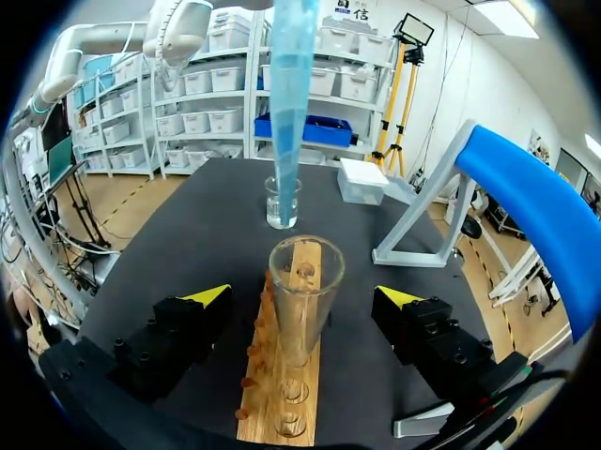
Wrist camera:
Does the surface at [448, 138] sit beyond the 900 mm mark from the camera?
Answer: yes
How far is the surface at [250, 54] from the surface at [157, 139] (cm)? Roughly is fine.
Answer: 138 cm
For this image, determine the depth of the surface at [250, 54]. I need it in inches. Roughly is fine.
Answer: 47 in
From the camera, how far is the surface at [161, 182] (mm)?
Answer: 1905 mm
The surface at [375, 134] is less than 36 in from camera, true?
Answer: no
